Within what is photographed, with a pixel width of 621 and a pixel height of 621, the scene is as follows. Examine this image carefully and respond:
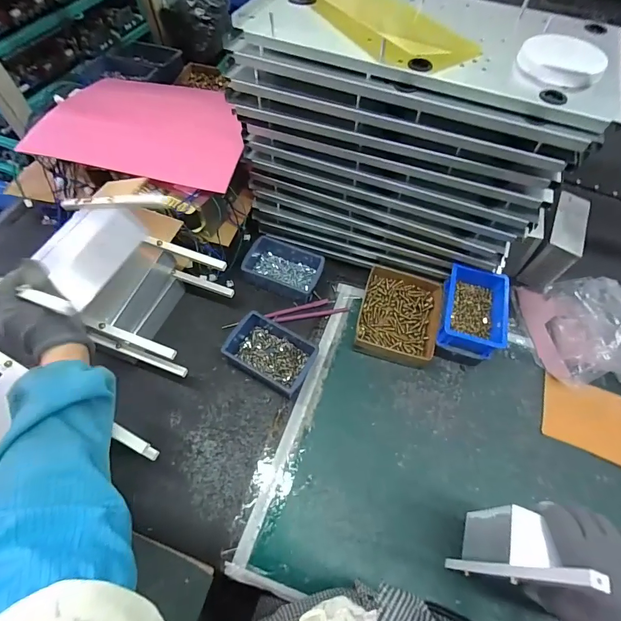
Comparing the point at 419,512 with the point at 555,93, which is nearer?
the point at 555,93

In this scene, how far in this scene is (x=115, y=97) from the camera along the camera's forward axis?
73.5 centimetres

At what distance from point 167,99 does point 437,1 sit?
0.542m

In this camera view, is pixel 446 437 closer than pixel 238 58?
No

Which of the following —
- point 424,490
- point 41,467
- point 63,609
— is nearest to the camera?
point 63,609

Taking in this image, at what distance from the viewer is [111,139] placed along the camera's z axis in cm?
66.7

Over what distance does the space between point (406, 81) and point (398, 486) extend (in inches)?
22.04

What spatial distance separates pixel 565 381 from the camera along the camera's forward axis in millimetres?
624

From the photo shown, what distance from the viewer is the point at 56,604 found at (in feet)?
0.725

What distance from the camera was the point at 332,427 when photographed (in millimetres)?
586

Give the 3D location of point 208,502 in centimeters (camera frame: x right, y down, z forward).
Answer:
(-14.7, 27.8, 53.0)

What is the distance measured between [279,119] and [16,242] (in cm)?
67.4

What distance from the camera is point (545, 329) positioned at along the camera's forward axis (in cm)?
67.0

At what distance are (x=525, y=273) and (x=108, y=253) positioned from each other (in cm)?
75.9

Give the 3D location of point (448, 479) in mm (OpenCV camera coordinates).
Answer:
(212, 258, 551)

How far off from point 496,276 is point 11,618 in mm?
681

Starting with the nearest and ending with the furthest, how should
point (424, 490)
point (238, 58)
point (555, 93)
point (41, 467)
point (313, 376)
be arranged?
point (41, 467) → point (555, 93) → point (238, 58) → point (424, 490) → point (313, 376)

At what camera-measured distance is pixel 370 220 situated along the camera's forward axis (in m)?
0.648

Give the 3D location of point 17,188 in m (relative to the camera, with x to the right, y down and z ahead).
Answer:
(-0.582, -0.243, 0.715)

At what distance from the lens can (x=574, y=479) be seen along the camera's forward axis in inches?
22.18

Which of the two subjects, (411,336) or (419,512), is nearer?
(419,512)

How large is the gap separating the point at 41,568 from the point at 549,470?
25.53 inches

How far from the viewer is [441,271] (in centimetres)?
66.3
